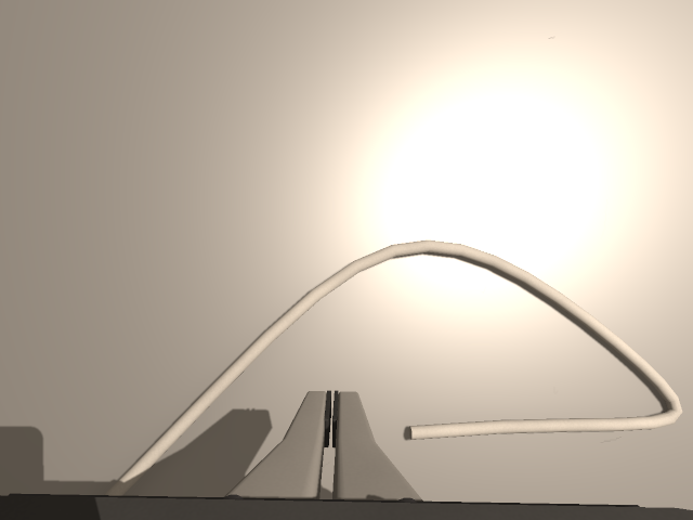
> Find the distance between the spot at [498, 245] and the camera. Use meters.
0.221 m
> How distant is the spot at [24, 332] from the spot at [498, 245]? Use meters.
0.227 m
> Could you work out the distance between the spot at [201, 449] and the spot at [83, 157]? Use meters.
0.146 m
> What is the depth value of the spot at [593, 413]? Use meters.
0.219 m
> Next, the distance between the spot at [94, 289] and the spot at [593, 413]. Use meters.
0.250 m
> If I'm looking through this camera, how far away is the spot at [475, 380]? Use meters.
0.214 m
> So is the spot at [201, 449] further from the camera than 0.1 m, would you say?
Yes
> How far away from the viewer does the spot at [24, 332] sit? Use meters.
0.195 m
